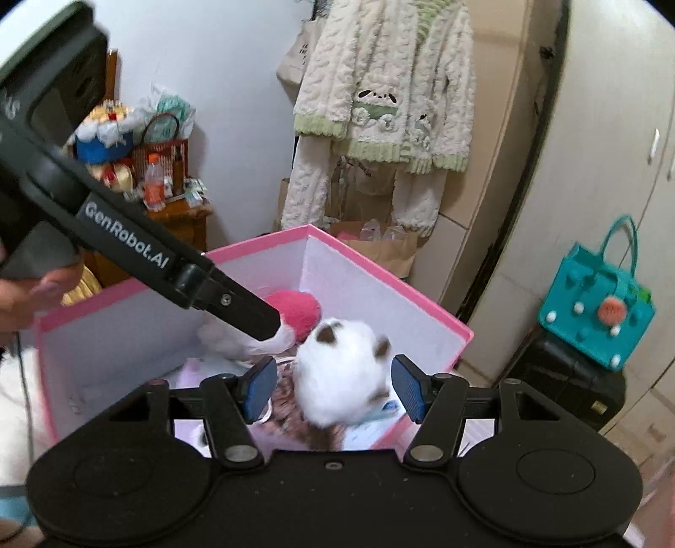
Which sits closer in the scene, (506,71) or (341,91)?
(341,91)

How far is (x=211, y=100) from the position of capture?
1003mm

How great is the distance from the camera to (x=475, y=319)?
1.027 m

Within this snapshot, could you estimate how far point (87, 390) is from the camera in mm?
213

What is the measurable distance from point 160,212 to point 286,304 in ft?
2.417

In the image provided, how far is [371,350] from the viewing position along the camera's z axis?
0.238 m

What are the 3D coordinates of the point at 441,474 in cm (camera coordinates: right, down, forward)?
(2.0, 3.4, 4.8)

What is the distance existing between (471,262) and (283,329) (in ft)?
3.594

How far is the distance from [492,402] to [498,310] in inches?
39.56

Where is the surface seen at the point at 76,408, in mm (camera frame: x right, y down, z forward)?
(-199, 90, 170)

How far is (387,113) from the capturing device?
0.718m

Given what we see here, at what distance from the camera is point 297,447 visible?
0.219 m

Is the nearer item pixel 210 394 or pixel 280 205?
pixel 210 394

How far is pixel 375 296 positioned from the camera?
0.305 metres

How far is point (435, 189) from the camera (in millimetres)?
1048

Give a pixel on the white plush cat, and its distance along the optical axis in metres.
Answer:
(344, 380), 0.228 metres

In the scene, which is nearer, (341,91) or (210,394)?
(210,394)

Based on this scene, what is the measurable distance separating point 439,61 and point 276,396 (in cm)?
97.1
